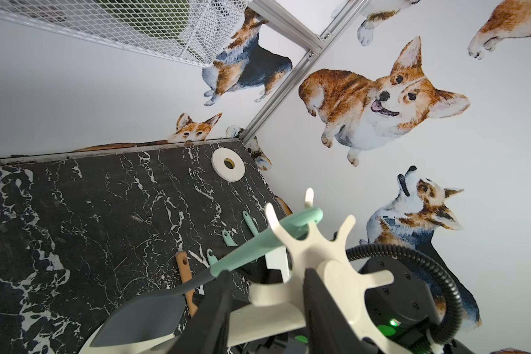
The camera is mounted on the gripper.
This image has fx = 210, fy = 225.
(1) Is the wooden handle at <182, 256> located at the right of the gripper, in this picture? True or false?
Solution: false
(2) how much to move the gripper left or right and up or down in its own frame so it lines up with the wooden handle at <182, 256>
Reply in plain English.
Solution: Go 18.2 centimeters left and 28.0 centimeters down.
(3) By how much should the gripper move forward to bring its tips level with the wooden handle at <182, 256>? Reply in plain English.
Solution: 24.9 centimeters.
